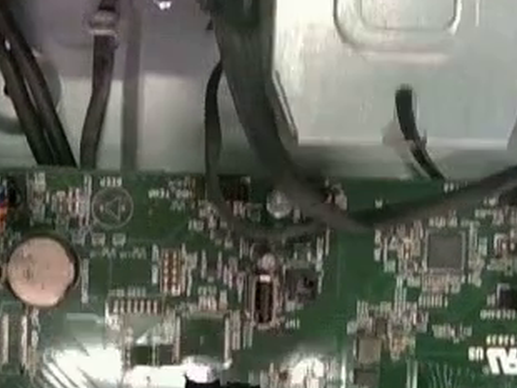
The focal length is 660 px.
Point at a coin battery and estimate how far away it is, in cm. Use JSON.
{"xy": [39, 270], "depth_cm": 19.5}
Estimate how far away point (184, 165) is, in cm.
21.4
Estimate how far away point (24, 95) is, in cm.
20.9
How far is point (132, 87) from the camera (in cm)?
21.6
